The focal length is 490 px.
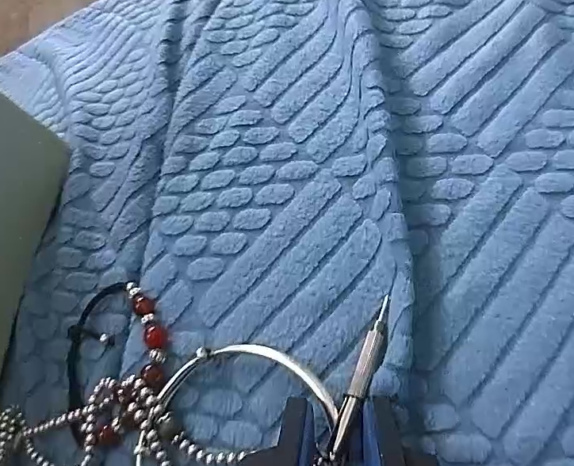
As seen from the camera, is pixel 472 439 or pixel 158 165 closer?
pixel 472 439

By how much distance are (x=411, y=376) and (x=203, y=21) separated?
192 millimetres

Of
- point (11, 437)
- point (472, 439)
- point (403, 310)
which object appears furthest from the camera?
point (11, 437)

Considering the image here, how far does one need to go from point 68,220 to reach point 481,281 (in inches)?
6.30

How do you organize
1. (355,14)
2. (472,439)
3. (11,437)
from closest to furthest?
(472,439)
(11,437)
(355,14)

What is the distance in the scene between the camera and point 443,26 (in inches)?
6.82

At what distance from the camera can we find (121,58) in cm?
24.1

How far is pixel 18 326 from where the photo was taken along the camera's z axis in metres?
0.180

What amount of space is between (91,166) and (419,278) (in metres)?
0.149

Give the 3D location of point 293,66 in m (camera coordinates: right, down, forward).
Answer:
(0.002, -0.067, 0.188)

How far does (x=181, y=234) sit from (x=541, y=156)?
12.4cm

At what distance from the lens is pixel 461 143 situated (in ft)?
0.488

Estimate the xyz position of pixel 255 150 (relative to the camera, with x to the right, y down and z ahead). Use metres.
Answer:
(-0.011, -0.030, 0.174)

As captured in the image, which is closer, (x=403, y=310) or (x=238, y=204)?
(x=403, y=310)

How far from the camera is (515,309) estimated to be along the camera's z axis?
12.1 cm

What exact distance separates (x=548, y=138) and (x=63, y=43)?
0.295 m

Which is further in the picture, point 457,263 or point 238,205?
point 238,205

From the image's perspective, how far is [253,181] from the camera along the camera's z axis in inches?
6.63

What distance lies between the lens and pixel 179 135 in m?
0.189

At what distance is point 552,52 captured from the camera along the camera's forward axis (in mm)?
153

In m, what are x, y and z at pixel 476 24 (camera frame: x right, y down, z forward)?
(0.072, -0.084, 0.170)

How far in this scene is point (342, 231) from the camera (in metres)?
0.149

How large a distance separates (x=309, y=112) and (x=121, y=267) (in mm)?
88
